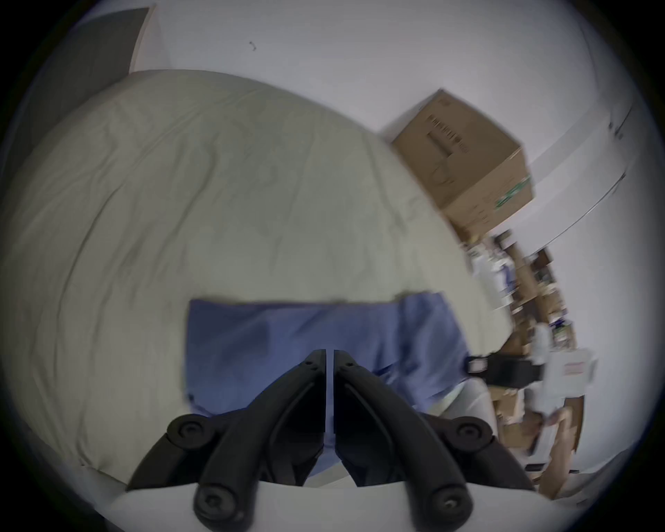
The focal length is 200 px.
For the spot at pixel [385, 185] and the spot at pixel [433, 303], which is farther from the camera?
=> Looks like the spot at pixel [385, 185].
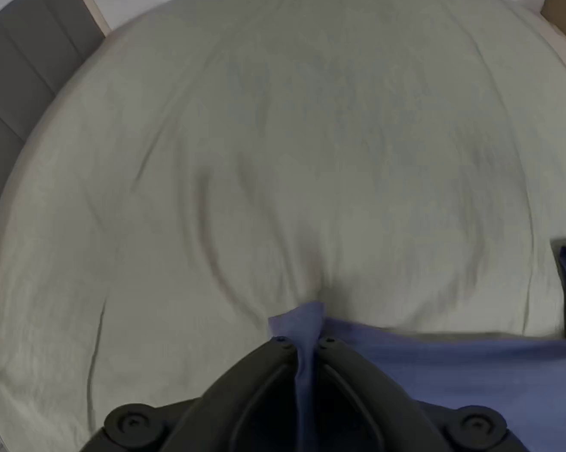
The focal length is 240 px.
For the spot at pixel [133, 322] and the spot at pixel [277, 68], which is farther from the camera?
=> Looks like the spot at pixel [277, 68].
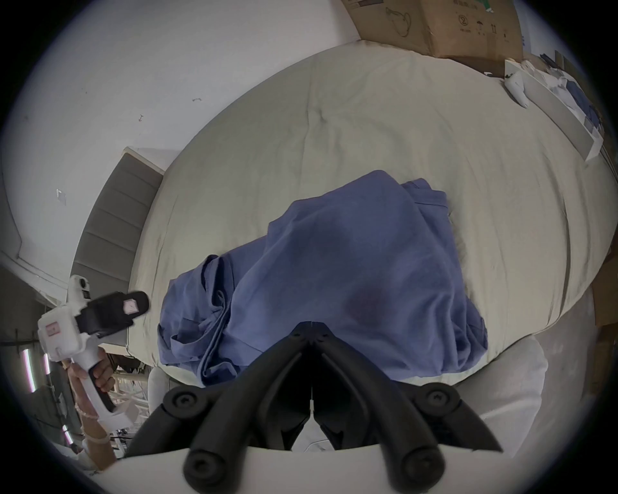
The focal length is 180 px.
For the spot at pixel [390, 294] and the spot at pixel [318, 304], which is farther from the camera?
=> Looks like the spot at pixel [318, 304].
